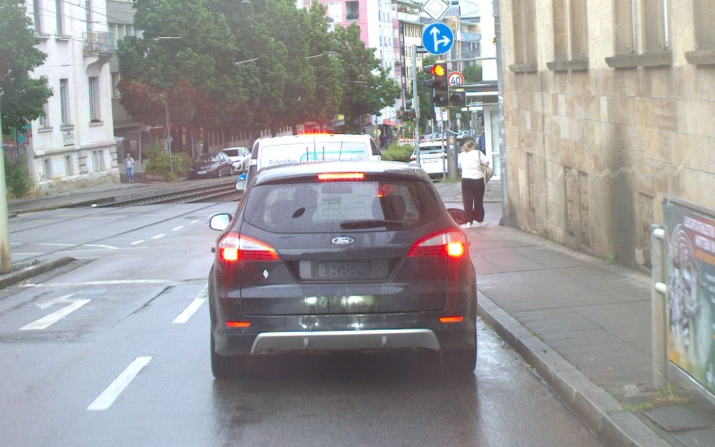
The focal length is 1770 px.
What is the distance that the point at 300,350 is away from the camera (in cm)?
1141

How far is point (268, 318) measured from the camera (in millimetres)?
11202

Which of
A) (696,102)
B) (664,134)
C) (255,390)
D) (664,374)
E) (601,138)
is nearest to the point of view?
(664,374)

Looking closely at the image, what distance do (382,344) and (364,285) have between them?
388 mm

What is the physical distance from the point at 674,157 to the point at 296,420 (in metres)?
8.33

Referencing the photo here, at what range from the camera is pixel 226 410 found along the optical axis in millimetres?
10968

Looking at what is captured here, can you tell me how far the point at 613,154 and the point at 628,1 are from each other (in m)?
2.46

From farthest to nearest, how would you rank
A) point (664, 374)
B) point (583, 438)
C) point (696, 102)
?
point (696, 102), point (664, 374), point (583, 438)

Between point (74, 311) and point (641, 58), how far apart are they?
6461 millimetres

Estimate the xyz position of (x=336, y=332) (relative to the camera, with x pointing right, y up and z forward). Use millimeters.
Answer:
(-133, -678, 11113)

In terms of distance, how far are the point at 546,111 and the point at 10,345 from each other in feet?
48.4

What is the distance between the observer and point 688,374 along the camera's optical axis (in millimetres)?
10421

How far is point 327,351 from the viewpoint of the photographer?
467 inches

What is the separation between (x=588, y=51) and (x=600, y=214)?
6.97 feet

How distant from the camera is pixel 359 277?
438 inches

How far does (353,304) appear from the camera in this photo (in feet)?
36.5

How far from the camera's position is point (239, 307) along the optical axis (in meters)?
11.2

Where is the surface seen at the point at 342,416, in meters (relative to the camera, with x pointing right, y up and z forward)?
(-0.09, -1.15, 10.65)

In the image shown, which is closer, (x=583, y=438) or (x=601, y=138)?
(x=583, y=438)

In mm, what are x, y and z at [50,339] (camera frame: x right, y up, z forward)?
(-2621, -986, 15135)

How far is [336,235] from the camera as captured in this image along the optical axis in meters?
11.1

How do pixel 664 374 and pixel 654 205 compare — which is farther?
pixel 654 205
